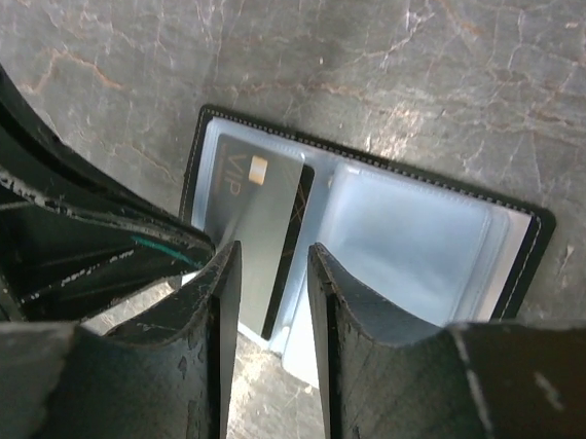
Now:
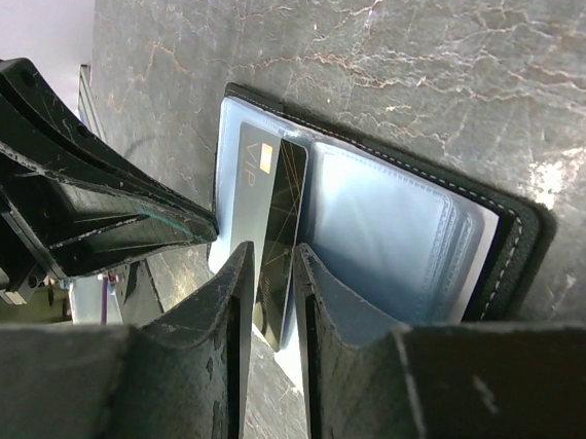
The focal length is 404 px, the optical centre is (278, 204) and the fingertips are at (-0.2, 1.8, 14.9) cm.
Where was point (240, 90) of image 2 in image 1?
[227, 113]
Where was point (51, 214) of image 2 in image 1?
[24, 257]
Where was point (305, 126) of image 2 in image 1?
[315, 147]
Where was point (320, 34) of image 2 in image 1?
[327, 68]
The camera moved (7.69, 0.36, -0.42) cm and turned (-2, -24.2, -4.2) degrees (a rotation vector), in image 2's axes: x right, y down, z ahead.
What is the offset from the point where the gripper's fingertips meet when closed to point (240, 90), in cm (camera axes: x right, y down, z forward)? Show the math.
In image 1: (227, 113)
Lens distortion: small
With the camera's turn undone = (227, 113) rotated by (2, 24.2, 4.2) degrees = (410, 97)
Disparity in x = 410 − 240 = 170 px
Pixels from centre = 410 − 278 = 132 px
Depth = (focal length × move right − pixels from centre × move ahead) ÷ disparity = (404 × 7.69 − 132 × (-0.42)) ÷ 170 = (3106.76 − (-55.44)) ÷ 170 = 3162.2 ÷ 170 = 18.6 cm
Right of the camera = (x − centre x) × depth ÷ focal length = (240 − 278) × 18.6 ÷ 404 = -1.7 cm
Down from the camera = (y − centre y) × depth ÷ focal length = (90 − 204) × 18.6 ÷ 404 = -5.2 cm
Offset = (right, down, depth) − fingertips = (-1.7, -5.2, 18.6) − (-0.2, 1.8, 14.9) = (-1.5, -7.0, 3.7) cm
Between the fingers? no
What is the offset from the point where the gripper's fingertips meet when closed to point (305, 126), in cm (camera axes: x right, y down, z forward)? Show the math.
In image 1: (315, 147)
Lens distortion: small
With the camera's turn undone = (315, 147) rotated by (2, 24.2, 4.2) degrees = (512, 133)
Disparity in x = 512 − 305 = 207 px
Pixels from centre = 512 − 278 = 234 px
Depth = (focal length × move right − pixels from centre × move ahead) ÷ disparity = (404 × 7.69 − 234 × (-0.42)) ÷ 207 = (3106.76 − (-98.28)) ÷ 207 = 3205.04 ÷ 207 = 15.5 cm
Right of the camera = (x − centre x) × depth ÷ focal length = (305 − 278) × 15.5 ÷ 404 = 1.0 cm
Down from the camera = (y − centre y) × depth ÷ focal length = (126 − 204) × 15.5 ÷ 404 = -3.0 cm
Offset = (right, down, depth) − fingertips = (1.0, -3.0, 15.5) − (-0.2, 1.8, 14.9) = (1.2, -4.8, 0.6) cm
Between the fingers? no
